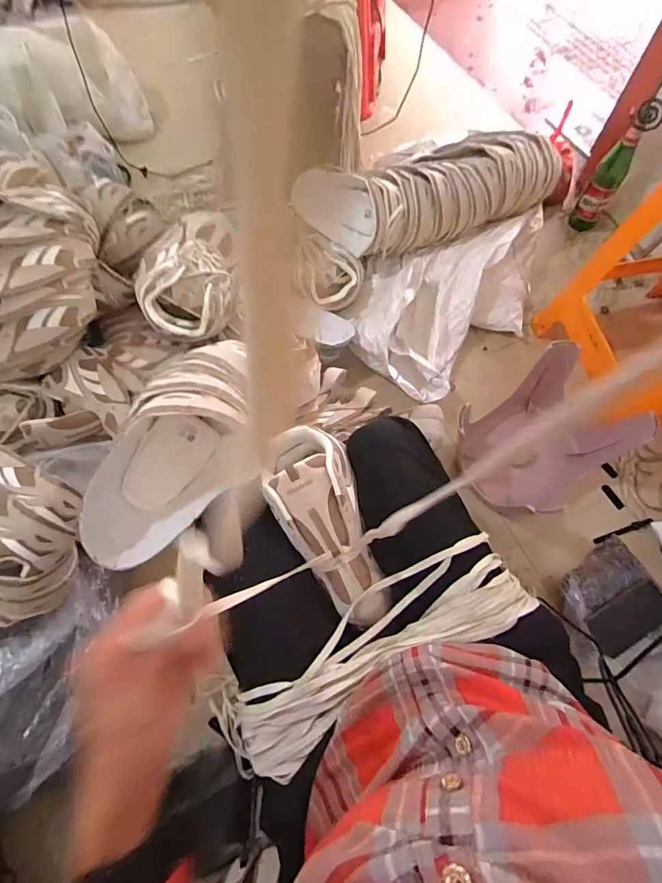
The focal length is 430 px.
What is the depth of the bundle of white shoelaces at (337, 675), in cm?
46.1
